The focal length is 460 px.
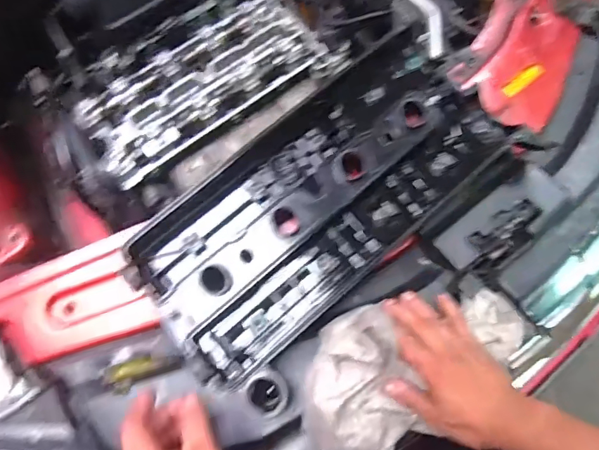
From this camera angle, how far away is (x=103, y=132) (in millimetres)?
833

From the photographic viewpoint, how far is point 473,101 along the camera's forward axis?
0.540 meters

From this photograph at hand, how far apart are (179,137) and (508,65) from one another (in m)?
0.536

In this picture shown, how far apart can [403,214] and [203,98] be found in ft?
1.508

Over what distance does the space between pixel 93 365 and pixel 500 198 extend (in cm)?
51.4

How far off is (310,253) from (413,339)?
0.463 ft

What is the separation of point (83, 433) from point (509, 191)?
1.821 ft

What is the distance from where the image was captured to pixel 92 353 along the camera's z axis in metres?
0.541

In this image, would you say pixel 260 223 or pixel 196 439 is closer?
pixel 196 439

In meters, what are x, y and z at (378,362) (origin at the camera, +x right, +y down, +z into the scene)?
(0.083, 0.142, 0.480)

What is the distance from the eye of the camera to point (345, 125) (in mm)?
562

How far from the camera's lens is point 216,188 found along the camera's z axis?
1.769 feet

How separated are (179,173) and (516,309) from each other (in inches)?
23.67

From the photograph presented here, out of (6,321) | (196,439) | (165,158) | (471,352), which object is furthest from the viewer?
(165,158)

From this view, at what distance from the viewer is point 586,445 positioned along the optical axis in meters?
0.386

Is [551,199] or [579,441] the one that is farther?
[551,199]

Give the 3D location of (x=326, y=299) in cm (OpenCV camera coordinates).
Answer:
(3.1, 8.3, 51.6)

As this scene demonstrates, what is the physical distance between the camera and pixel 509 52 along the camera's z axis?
2.014 ft

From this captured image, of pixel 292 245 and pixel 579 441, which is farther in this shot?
pixel 292 245

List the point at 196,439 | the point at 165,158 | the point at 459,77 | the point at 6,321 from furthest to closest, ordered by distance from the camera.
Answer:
the point at 165,158 → the point at 459,77 → the point at 6,321 → the point at 196,439

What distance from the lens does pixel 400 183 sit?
535 millimetres

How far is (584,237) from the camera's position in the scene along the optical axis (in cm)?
55.8

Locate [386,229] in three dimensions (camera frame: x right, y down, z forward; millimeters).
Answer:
(101, 5, 524)
